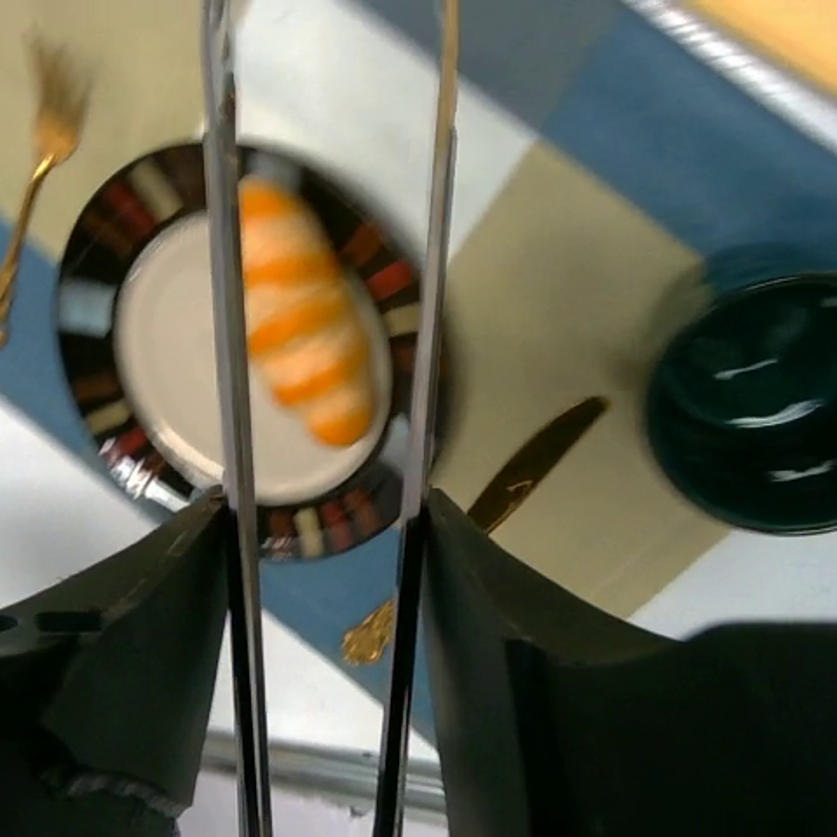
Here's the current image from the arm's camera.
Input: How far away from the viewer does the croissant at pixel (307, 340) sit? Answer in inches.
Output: That's 12.1 in.
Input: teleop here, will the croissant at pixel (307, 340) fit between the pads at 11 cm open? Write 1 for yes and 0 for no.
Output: 1
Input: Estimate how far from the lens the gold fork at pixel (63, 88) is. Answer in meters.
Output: Its depth is about 0.345 m.
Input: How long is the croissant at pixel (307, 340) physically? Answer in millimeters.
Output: I'd put the croissant at pixel (307, 340) at 116 mm.
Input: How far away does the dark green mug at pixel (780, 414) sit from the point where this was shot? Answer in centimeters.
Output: Close to 28.2 cm.
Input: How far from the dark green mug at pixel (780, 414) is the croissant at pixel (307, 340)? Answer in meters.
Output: The distance is about 0.203 m.
